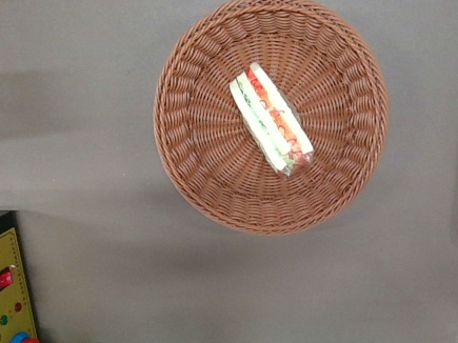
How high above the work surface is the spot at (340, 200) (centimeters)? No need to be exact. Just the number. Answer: 5
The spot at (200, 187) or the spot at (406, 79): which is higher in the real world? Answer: spot at (200, 187)
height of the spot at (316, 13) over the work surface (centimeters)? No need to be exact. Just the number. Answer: 6
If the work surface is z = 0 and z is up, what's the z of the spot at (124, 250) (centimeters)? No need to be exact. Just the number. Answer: 0
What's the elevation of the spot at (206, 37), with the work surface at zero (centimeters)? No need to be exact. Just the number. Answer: 4
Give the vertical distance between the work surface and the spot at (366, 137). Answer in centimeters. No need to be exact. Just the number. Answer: 4
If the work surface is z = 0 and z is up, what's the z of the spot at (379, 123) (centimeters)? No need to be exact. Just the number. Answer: 6
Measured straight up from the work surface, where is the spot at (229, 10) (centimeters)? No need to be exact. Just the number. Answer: 5
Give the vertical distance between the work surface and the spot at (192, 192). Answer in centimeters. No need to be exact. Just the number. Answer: 5
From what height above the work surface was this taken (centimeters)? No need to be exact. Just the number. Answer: 58
